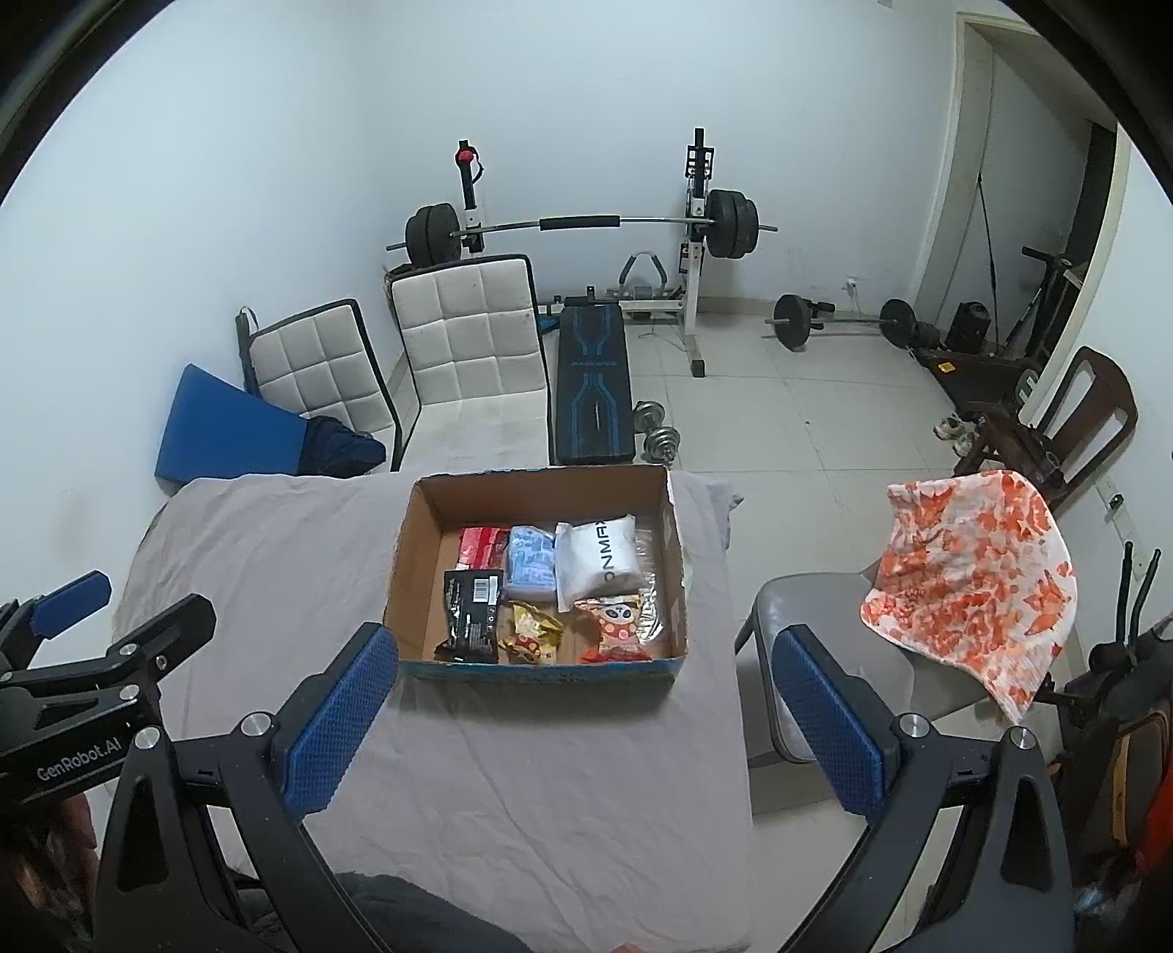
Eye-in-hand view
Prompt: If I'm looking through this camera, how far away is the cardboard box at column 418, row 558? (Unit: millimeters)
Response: 565 millimeters

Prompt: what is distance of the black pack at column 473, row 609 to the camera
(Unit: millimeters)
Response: 542 millimeters

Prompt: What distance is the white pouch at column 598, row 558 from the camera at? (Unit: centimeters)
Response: 54.0 centimeters

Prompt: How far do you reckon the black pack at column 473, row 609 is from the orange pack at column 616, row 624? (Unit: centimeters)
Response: 18.0 centimeters

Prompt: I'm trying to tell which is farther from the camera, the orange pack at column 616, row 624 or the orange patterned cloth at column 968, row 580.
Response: The orange patterned cloth

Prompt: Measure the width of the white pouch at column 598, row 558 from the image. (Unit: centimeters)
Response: 10.5 centimeters

